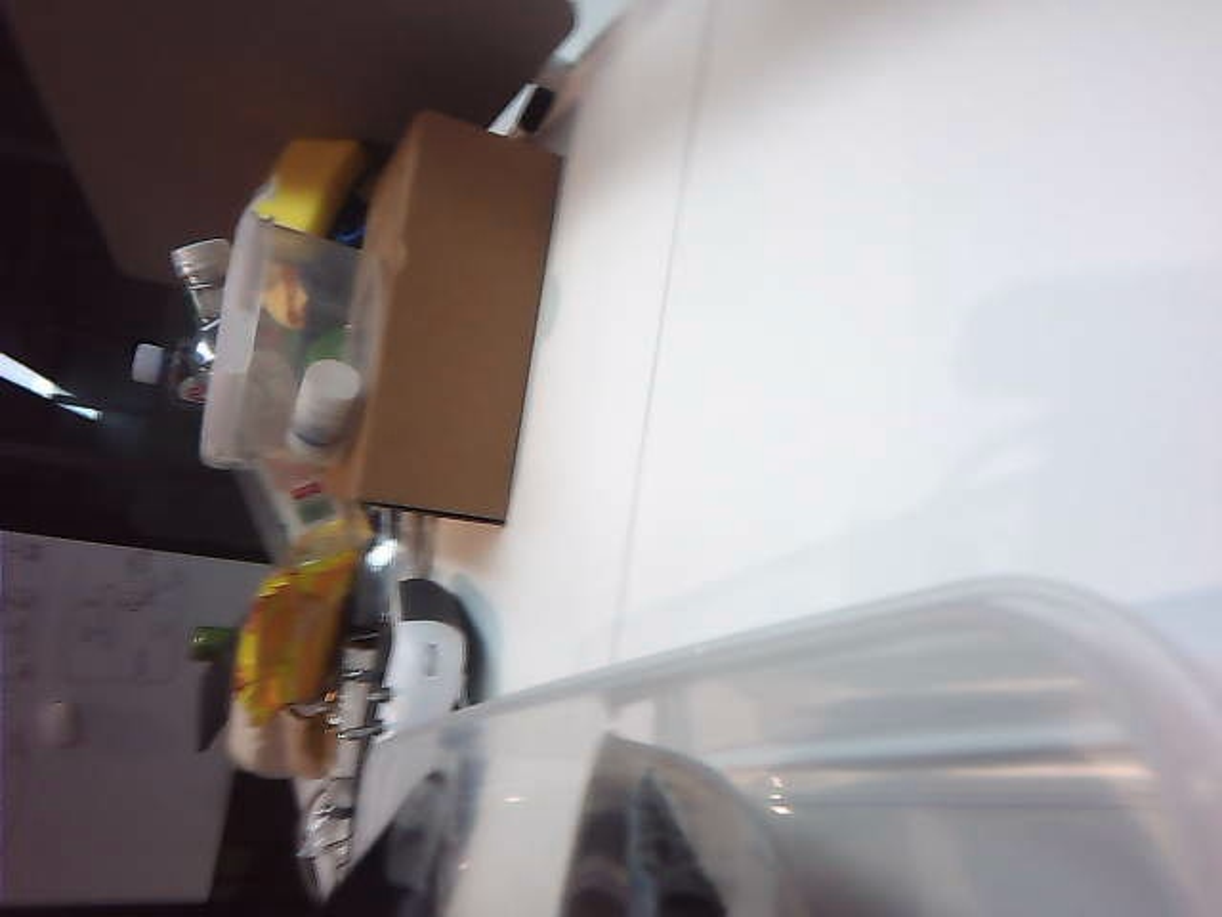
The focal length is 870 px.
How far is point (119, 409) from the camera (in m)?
2.779
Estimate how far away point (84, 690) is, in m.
2.539
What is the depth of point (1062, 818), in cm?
17.9
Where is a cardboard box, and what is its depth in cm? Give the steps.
Position in the image: (464, 199)
Edge pixels: (416, 508), (474, 127)
Size in the image = sqrt((474 - 416)**2 + (508 - 127)**2) = 385 px
Physical size ~ 23.6 cm
Distance = focal length * physical size / size in the image = 870 * 23.6 / 385 = 53.3 cm
